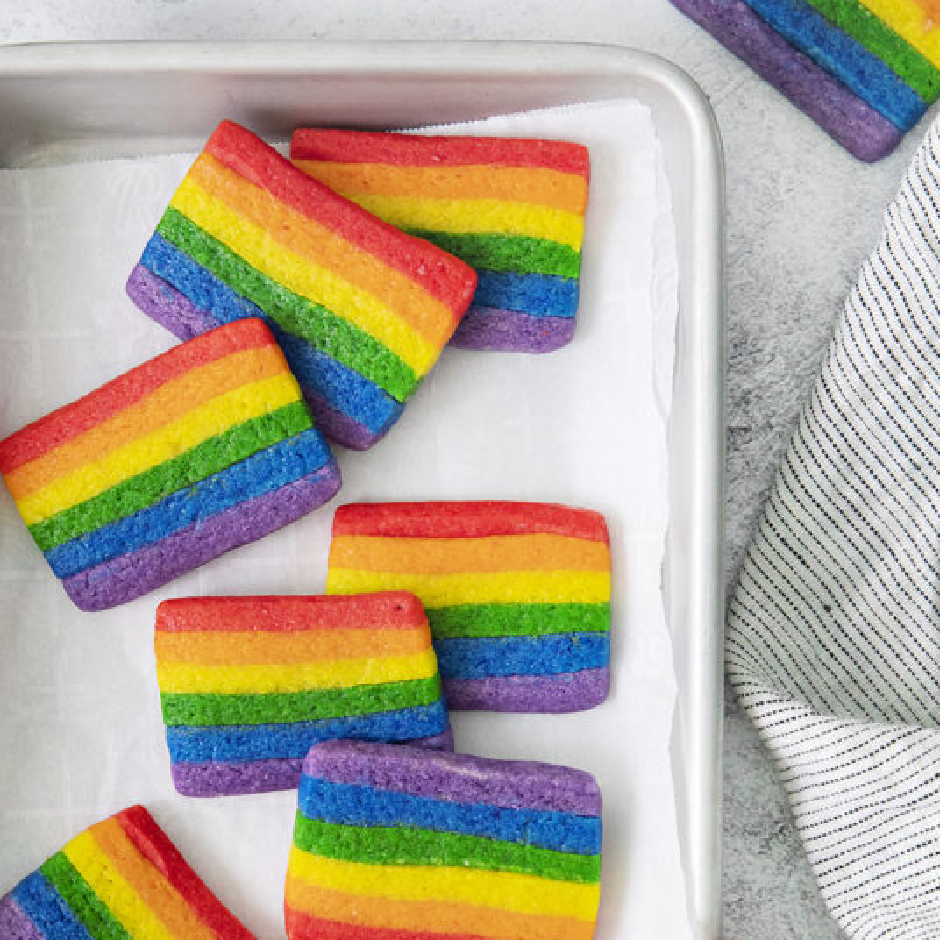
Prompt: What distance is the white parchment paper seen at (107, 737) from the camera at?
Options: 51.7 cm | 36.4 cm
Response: 51.7 cm

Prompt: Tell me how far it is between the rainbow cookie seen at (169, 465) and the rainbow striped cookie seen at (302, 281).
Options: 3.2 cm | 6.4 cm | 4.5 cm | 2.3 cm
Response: 4.5 cm

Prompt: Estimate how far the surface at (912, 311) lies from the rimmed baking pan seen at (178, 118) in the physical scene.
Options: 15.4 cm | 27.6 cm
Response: 15.4 cm

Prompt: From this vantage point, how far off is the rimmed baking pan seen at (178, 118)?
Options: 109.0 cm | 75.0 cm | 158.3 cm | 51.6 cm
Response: 51.6 cm

